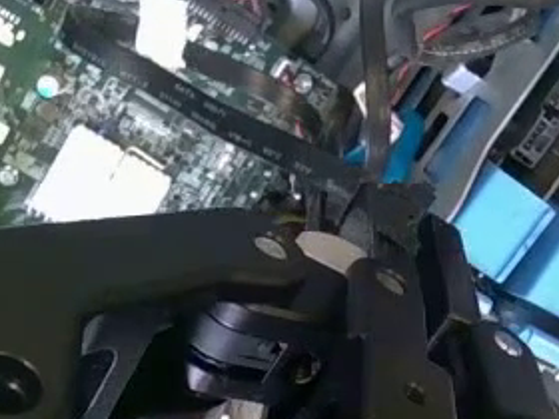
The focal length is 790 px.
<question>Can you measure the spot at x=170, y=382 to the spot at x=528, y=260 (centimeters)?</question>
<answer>14.8 centimeters.</answer>
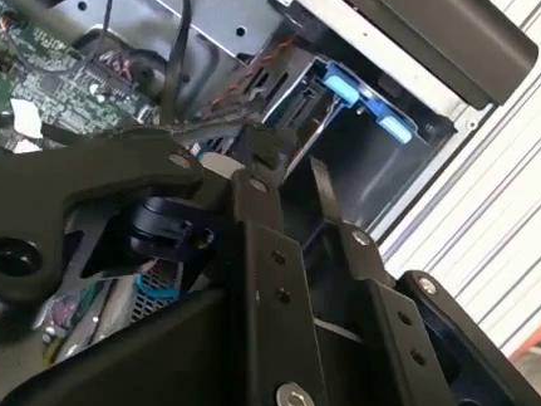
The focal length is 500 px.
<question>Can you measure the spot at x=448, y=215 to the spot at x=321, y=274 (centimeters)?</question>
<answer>33.3 centimeters.</answer>
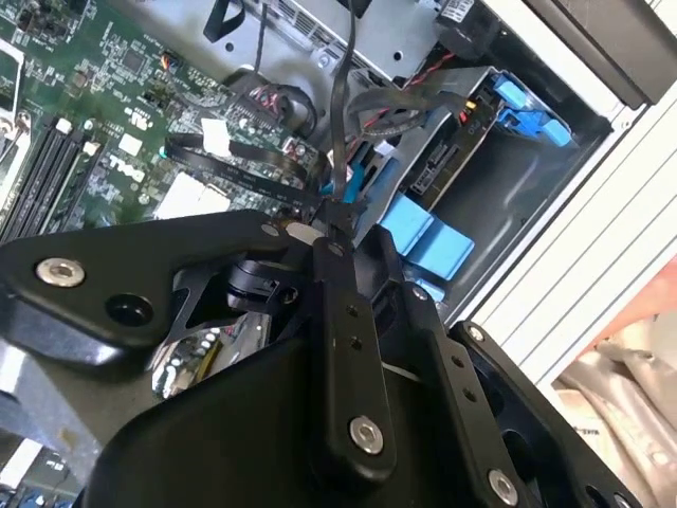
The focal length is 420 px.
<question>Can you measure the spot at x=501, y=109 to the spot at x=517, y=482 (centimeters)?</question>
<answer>18.5 centimeters.</answer>
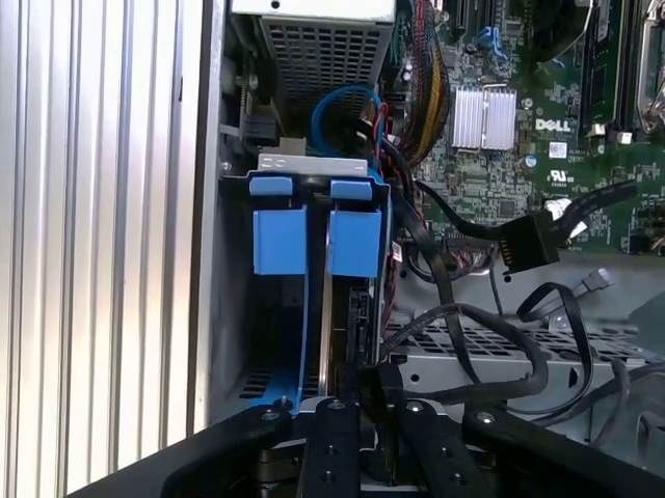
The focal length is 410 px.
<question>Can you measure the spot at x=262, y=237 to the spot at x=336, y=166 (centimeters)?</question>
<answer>4.1 centimeters.</answer>
